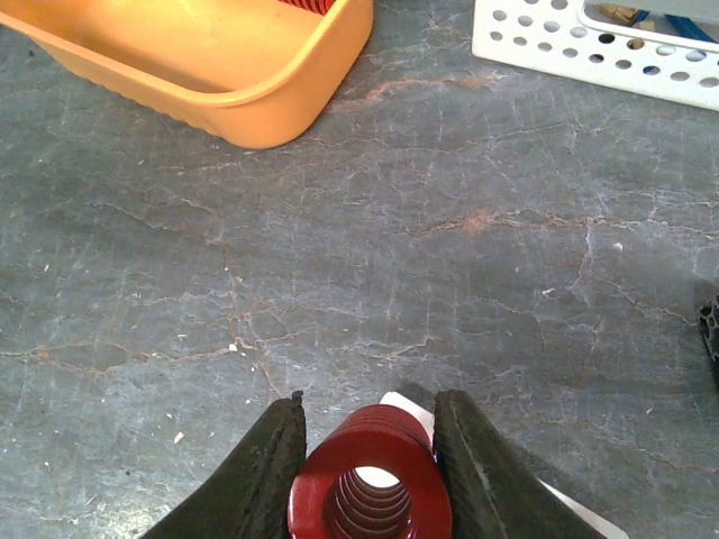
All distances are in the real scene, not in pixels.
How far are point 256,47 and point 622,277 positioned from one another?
0.278m

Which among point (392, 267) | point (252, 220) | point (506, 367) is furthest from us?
point (252, 220)

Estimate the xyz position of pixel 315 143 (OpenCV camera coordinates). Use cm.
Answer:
(-2.6, -7.9, 27.9)

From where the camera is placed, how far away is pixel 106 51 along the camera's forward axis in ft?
1.071

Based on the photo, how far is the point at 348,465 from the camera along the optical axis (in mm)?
83

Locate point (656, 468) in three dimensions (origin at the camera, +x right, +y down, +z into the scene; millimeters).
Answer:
(138, 93, 199)

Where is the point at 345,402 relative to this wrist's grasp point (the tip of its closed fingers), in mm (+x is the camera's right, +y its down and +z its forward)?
(-7, 37, 130)

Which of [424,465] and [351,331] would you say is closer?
[424,465]

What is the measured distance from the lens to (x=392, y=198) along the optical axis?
0.851 feet

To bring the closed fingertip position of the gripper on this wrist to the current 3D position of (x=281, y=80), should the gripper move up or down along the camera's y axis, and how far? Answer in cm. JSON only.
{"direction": "up", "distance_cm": 12.7}

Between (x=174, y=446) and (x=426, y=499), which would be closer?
(x=426, y=499)

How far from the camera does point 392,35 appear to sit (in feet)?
0.978

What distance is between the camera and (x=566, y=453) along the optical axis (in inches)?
8.09

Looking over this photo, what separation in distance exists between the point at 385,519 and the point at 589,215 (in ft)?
0.683

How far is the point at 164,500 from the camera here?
0.729 feet

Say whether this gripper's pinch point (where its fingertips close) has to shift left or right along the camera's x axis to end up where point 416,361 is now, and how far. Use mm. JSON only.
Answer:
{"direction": "right", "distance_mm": 30}

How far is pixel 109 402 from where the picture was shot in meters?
0.242

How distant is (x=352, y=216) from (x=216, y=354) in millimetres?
111

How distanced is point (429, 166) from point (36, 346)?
260 millimetres

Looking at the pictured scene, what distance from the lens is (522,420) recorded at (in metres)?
0.212

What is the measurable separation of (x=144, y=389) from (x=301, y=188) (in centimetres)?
14.7

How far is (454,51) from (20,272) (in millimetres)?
316

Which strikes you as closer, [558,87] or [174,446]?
[174,446]

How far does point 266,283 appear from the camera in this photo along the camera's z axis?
9.96 inches

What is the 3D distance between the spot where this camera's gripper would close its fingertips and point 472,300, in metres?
0.152

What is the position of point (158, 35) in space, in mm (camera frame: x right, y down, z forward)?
(-149, -175, 325)

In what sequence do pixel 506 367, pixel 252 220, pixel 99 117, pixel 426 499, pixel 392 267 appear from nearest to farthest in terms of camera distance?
pixel 426 499, pixel 506 367, pixel 392 267, pixel 252 220, pixel 99 117
